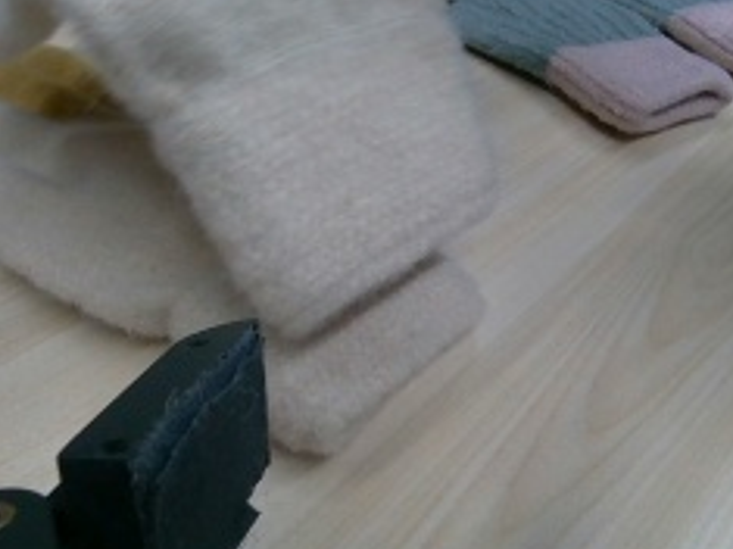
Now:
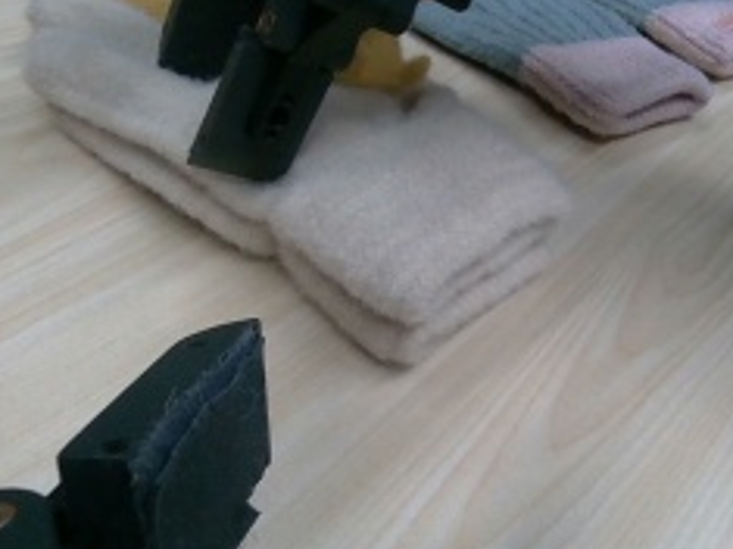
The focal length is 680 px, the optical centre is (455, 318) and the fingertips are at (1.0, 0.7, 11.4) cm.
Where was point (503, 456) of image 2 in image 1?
[544, 439]
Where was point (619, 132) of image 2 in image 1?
[645, 130]
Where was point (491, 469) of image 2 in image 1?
[532, 451]
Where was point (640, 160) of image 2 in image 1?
[667, 157]
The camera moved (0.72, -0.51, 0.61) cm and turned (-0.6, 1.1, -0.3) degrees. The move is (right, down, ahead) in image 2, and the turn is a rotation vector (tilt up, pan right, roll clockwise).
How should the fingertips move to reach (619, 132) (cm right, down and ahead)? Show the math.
In image 1: (645, 130)
Lens distortion: small
Corrected for the turn = (645, 130) rotated by (0.6, -1.1, 0.3) degrees = (633, 124)
Shift in x = 633 − 619 = 14 px
Pixels from centre = 633 − 455 = 178 px
Depth = (focal length × move right − pixels from centre × move ahead) / shift = (680 × 0.72 − 178 × 0.61) / 14 = (489.6 − 108.58) / 14 = 381.02 / 14 = 27.2 cm
Right of the camera = (x − centre x) × depth / focal length = (619 − 455) × 27.2 / 680 = 6.6 cm
Down from the camera = (y − centre y) × depth / focal length = (132 − 318) × 27.2 / 680 = -7.4 cm
Offset = (right, down, depth) − fingertips = (6.6, -7.4, 27.2) − (1.0, 0.7, 11.4) = (5.6, -8.1, 15.8) cm
Would the fingertips close on that exact spot? no
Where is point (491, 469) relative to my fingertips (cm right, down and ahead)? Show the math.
In image 1: (532, 451)
Lens distortion: small
Corrected for the turn = (532, 451) rotated by (0.6, -1.1, 0.3) degrees = (518, 444)
Shift in x = 518 − 491 = 27 px
Pixels from centre = 518 − 455 = 63 px
Depth = (focal length × move right − pixels from centre × move ahead) / shift = (680 × 0.72 − 63 × 0.61) / 27 = (489.6 − 38.43) / 27 = 451.17 / 27 = 16.7 cm
Right of the camera = (x − centre x) × depth / focal length = (491 − 455) × 16.7 / 680 = 0.9 cm
Down from the camera = (y − centre y) × depth / focal length = (469 − 318) × 16.7 / 680 = 3.7 cm
Offset = (right, down, depth) − fingertips = (0.9, 3.7, 16.7) − (1.0, 0.7, 11.4) = (-0.1, 3.0, 5.3) cm
Would the fingertips close on that exact spot? no
